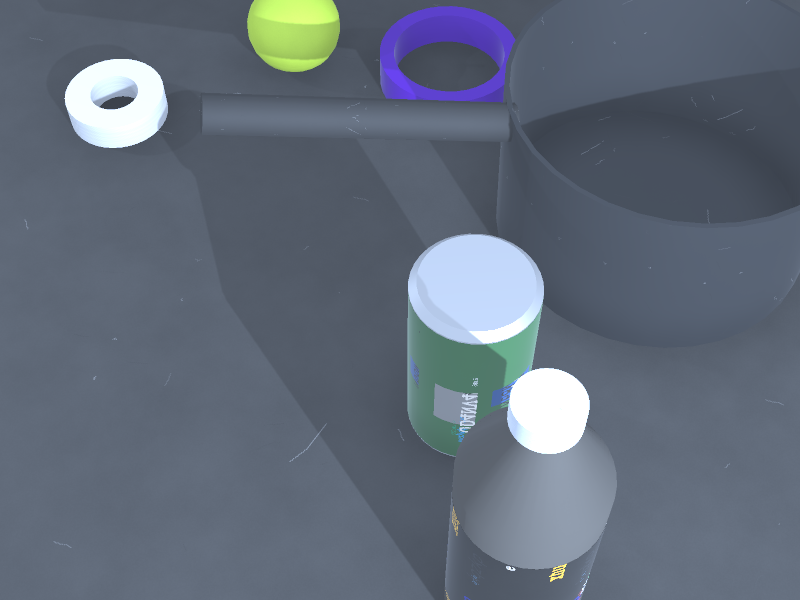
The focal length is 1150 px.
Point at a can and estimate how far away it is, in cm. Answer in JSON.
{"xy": [468, 333], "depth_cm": 53.8}
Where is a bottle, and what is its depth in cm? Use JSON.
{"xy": [529, 496], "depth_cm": 44.9}
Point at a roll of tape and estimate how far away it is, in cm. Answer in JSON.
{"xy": [444, 30], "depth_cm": 82.3}
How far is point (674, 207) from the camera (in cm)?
73.5
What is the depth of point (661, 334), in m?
0.666
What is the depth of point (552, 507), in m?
0.451
